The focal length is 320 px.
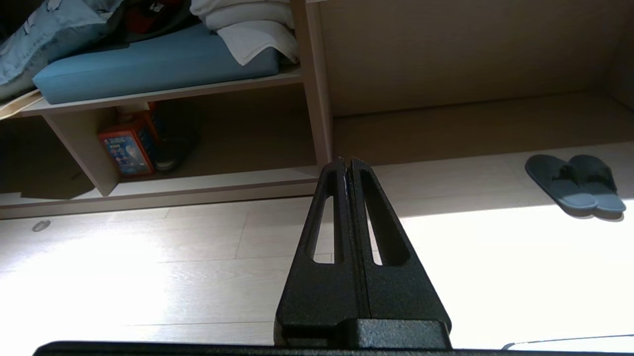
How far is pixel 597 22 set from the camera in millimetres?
1197

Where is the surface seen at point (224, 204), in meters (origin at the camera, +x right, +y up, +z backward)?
(-0.331, -0.085, -1.133)

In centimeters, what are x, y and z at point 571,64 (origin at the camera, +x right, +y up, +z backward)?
(102.7, 46.9, -129.4)

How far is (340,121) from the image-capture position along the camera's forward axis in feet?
4.729

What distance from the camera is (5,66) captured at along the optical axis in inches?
38.24

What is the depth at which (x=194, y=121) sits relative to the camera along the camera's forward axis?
56.88 inches

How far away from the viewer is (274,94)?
4.573 ft

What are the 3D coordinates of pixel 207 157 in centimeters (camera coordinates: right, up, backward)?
(-42.9, 8.7, -124.7)

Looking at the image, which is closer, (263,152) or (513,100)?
(263,152)

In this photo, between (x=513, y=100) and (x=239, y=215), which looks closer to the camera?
(x=239, y=215)

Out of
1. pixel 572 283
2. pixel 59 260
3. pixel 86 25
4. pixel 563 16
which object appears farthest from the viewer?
pixel 563 16

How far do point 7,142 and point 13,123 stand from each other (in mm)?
105

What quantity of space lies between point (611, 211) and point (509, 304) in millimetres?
415

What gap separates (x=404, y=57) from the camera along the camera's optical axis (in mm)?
1306

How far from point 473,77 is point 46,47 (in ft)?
4.936

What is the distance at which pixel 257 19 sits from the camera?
87.0 centimetres

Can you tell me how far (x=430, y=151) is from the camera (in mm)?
1197

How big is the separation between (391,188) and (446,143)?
32.4 cm

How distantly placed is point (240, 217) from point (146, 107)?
1.874 feet

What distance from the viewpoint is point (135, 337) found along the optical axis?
0.765 meters

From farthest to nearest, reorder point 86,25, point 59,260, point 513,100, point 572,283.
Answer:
point 513,100 > point 59,260 > point 86,25 > point 572,283

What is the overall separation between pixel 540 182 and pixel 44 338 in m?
1.452
